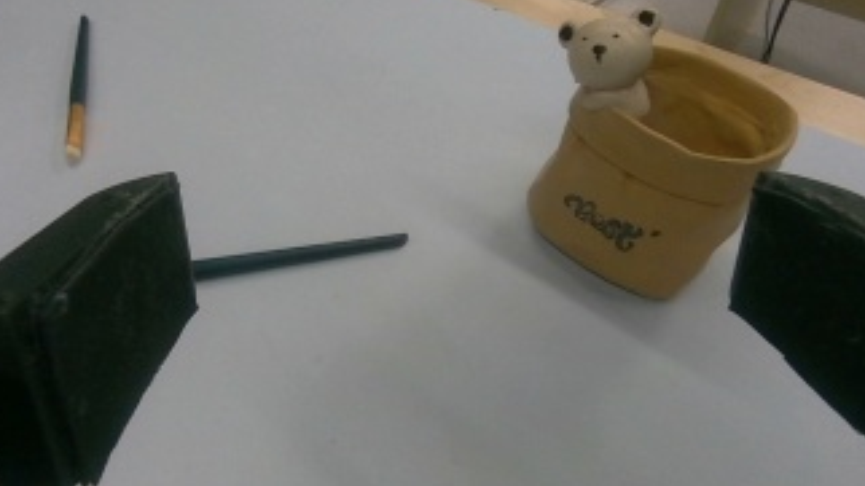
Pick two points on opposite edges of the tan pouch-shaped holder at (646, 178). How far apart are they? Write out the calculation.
Physical size ≈ 9.7 cm
Edges: (587, 268), (721, 67)
Size in the image = sqrt((721 - 587)^2 + (268 - 67)^2) = 242 px
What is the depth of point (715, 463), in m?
0.194
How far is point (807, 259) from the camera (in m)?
0.077
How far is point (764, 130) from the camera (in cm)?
22.0
